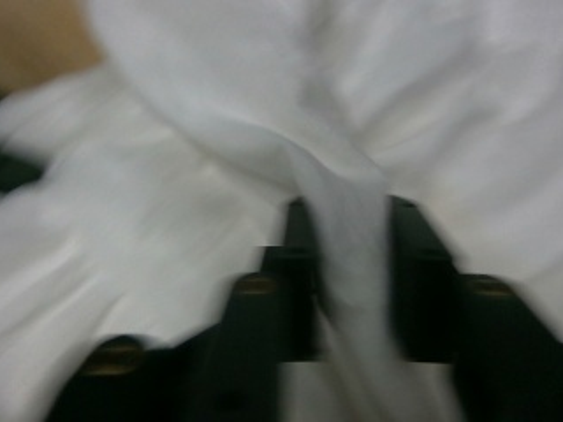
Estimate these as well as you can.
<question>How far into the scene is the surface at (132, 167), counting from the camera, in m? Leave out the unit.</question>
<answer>0.155</answer>
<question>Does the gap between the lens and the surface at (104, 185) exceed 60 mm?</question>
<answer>Yes.</answer>
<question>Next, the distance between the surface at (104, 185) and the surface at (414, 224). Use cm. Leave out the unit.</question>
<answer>11.7</answer>
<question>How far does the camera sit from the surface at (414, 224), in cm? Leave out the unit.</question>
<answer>8.7</answer>
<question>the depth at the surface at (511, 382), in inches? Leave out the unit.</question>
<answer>1.8</answer>
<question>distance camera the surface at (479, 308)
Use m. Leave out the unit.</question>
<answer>0.061</answer>
